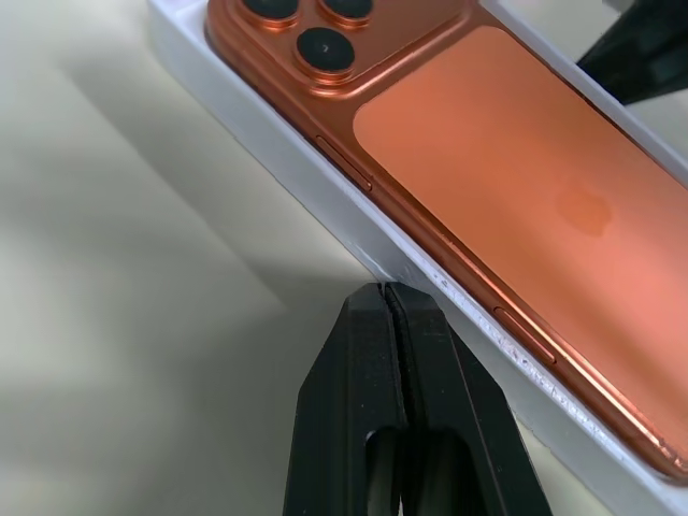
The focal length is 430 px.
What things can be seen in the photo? An orange phone in a white box, a pale surface, and black gripper fingers.
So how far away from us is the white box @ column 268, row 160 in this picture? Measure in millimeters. roughly 103 mm
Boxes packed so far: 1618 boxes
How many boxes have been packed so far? So far, 1618 boxes have been packed.
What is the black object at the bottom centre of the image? It is the gripper, with its dark fingers pointing up into the view.
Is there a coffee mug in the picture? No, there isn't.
